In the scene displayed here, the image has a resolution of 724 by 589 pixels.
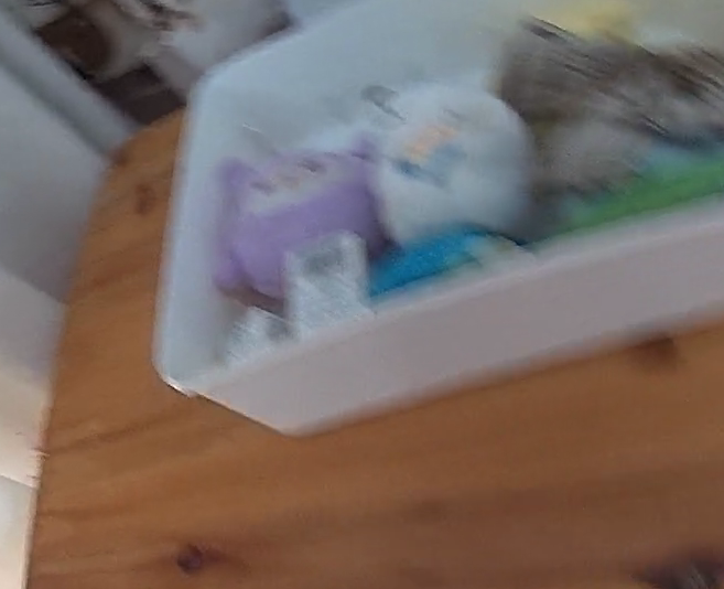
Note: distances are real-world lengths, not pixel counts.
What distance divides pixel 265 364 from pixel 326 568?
4.14 inches

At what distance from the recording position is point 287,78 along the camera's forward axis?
0.450m

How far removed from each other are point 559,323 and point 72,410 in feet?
1.165

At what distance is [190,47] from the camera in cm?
73.5

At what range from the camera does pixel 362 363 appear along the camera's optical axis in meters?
0.314

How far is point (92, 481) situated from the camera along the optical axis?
1.399 feet

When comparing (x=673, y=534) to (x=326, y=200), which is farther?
(x=326, y=200)

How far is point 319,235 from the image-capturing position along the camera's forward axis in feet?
1.164

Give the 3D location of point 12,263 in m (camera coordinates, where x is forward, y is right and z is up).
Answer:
(0.552, -0.305, 0.043)

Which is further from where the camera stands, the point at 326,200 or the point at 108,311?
the point at 108,311

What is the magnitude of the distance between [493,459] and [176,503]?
19.2 cm

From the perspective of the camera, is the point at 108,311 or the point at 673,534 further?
the point at 108,311

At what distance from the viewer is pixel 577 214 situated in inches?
11.14

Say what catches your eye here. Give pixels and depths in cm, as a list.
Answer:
- bin [533,312]: 29.6 cm

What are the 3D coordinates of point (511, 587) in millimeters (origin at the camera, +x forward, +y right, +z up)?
(270, 64, -124)

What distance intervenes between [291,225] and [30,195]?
0.347 meters

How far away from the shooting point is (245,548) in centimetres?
34.4

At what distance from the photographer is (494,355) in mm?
319
